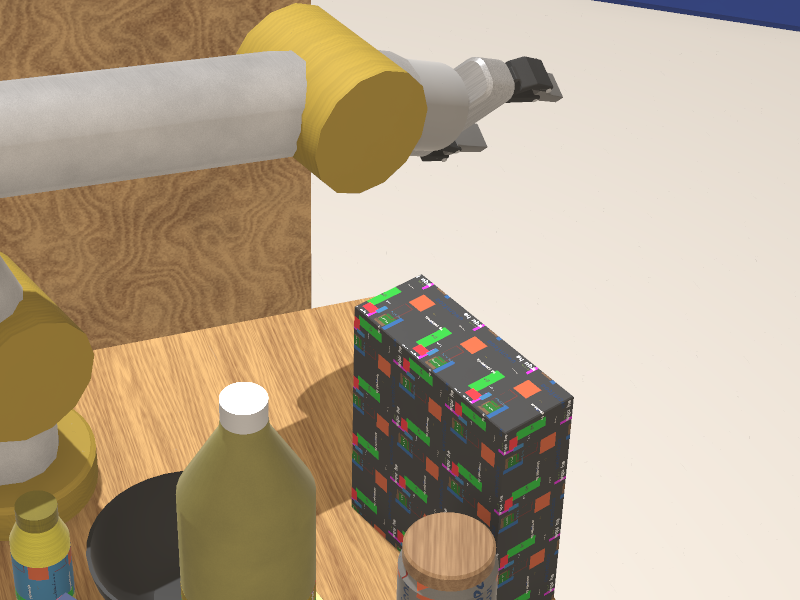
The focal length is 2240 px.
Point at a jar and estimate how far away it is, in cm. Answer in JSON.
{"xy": [447, 560], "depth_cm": 150.4}
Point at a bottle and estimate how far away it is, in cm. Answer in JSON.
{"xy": [40, 549], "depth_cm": 157.5}
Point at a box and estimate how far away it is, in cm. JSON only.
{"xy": [457, 432], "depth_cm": 154.5}
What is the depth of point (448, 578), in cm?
149.3
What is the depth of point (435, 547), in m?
1.513
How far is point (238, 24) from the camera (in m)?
2.063
